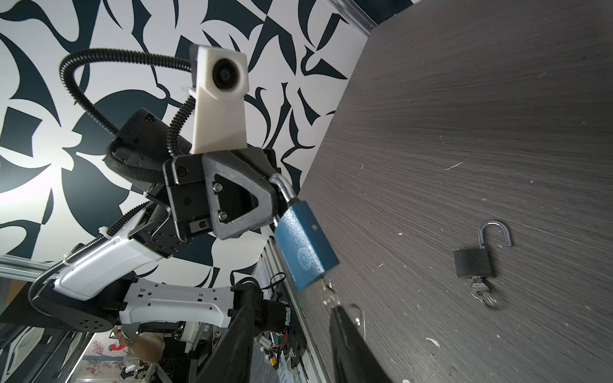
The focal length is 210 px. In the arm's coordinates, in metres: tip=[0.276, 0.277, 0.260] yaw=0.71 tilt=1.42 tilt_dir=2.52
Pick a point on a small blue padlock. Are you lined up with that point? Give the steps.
Small blue padlock: at (305, 248)
Spot straight below the gripper: (529, 373)
Error right in the image ≈ 0.014 m, ignoring height (the point only appears left of the landing spot because of the viewpoint)
Error up in the image ≈ 0.024 m
Image right, in the arm's axes = (cos(yaw), sin(yaw)) = (cos(0.71), sin(0.71)) = (0.758, 0.652)
Image up, in the arm's axes = (-sin(yaw), cos(yaw)) = (-0.652, 0.758)
Move = error right × image right + error up × image up = 0.014 × (0.758, 0.652) + 0.024 × (-0.652, 0.758) = (-0.005, 0.027) m
Goal = tip + move = (0.276, 0.277) + (-0.005, 0.027) = (0.271, 0.304) m
Distance to move = √((-0.005)² + 0.027²) = 0.027 m
Lined up (within 0.02 m)? 0.027 ≥ 0.02, so no
